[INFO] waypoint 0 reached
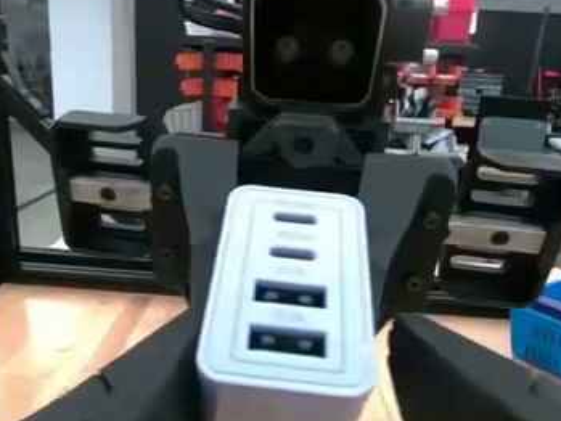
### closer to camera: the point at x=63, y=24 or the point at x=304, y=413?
That's the point at x=304, y=413.

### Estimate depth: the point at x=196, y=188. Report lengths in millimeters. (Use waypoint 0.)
It's about 163 mm away.

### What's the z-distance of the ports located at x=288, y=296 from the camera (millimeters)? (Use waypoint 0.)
Roughly 95 mm.

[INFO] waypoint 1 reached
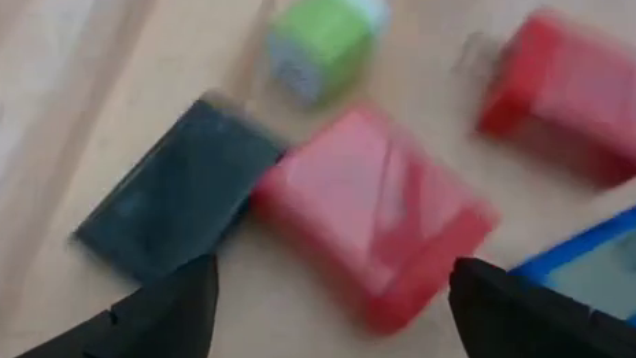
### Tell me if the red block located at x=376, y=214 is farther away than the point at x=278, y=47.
No

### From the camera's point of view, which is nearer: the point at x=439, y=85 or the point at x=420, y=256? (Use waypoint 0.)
The point at x=420, y=256 is closer.

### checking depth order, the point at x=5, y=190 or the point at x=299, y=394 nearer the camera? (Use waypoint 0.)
The point at x=299, y=394.

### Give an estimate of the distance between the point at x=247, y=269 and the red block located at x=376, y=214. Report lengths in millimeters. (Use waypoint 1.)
roughly 44 mm

